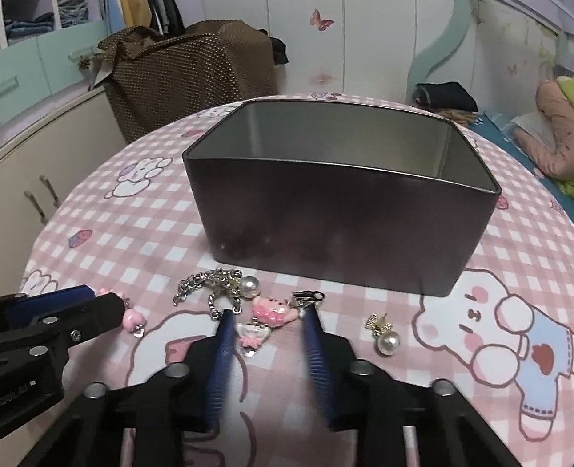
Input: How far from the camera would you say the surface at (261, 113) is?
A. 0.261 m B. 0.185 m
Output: B.
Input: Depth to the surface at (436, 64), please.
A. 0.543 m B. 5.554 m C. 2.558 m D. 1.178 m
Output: D.
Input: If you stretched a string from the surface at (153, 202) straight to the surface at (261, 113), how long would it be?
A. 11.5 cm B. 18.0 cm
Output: A.
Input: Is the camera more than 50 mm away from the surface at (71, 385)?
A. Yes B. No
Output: A.
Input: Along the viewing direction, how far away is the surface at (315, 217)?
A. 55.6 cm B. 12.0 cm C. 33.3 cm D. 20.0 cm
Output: B.
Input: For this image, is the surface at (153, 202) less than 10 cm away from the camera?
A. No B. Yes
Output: A.
